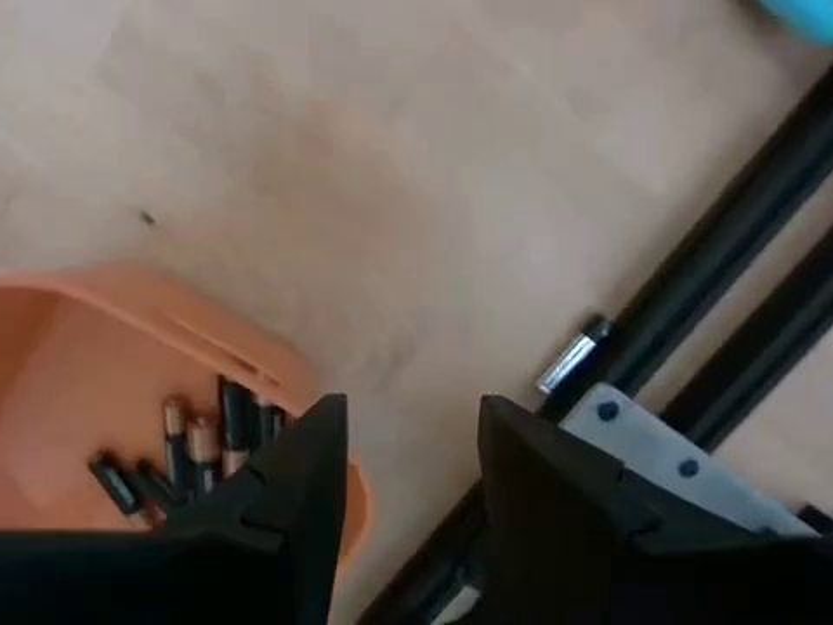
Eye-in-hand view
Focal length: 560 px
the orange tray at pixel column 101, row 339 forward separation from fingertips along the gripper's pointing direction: 120 mm
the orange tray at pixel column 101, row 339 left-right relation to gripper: Left
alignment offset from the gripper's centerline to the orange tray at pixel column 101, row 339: 121 mm to the left, 36 mm down
